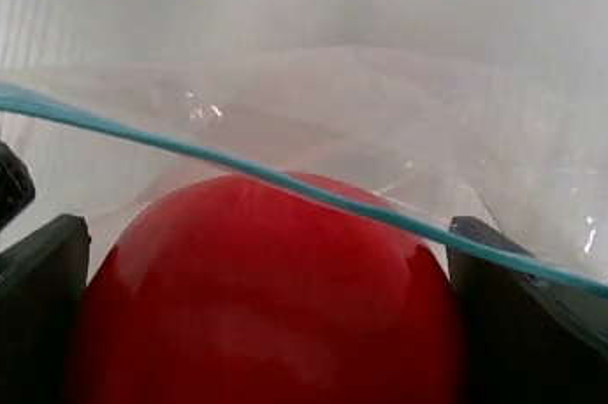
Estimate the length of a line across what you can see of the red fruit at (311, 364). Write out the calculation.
Physical size ≈ 6.9 cm
Edge pixels: (69, 364), (468, 364)
Size in the image = 468 − 69 = 399 px
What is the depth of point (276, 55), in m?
0.244
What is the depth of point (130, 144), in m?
0.249
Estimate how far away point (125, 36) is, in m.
0.248
